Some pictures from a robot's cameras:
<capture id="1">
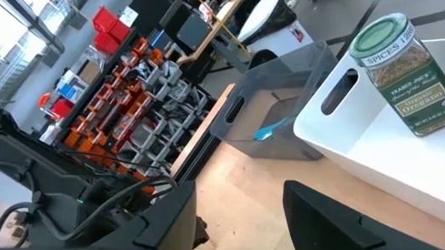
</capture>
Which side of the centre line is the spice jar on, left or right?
right
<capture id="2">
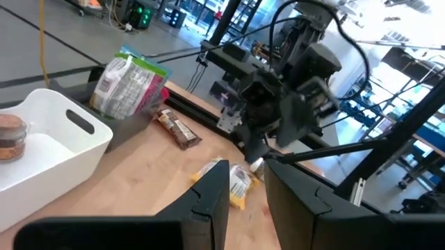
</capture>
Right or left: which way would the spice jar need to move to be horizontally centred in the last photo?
right
